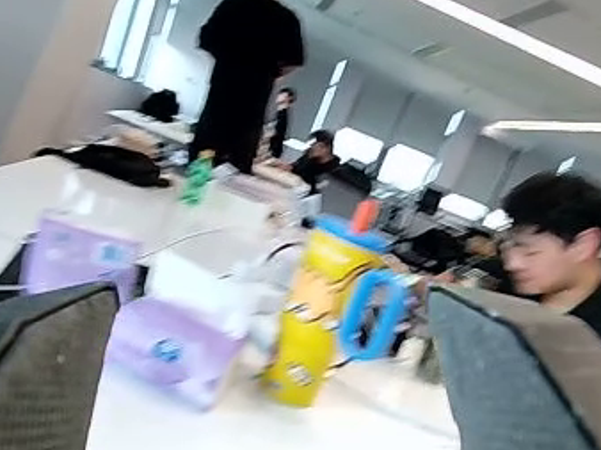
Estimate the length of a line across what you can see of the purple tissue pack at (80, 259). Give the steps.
Real span ≈ 10.1 cm
Edges: (28, 252), (135, 268)
Apparent span = √((135 - 28)² + (268 - 252)²) = 108 px
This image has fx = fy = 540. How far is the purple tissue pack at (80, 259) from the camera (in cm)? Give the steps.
Depth = focal length · real span / apparent span = 540 · 10.1 / 108 = 50.5 cm
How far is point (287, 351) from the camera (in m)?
0.573
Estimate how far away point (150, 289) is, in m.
0.553
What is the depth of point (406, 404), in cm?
70.6
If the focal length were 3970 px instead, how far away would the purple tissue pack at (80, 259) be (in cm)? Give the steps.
Depth = focal length · real span / apparent span = 3970 · 10.1 / 108 = 371.3 cm
